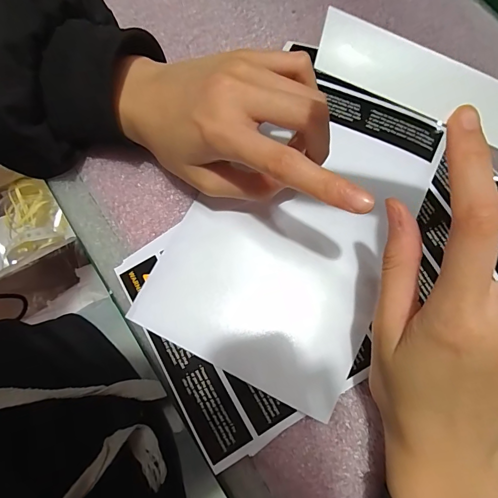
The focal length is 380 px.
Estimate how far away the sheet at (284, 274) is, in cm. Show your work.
Endpoints: (444, 134), (298, 409)
True size ~ 19.1 cm
Size in the image = sqrt((444 - 298)**2 + (409 - 134)**2) = 311 px
Depth = focal length * true size / size in the image = 380 * 19.1 / 311 = 23.3 cm
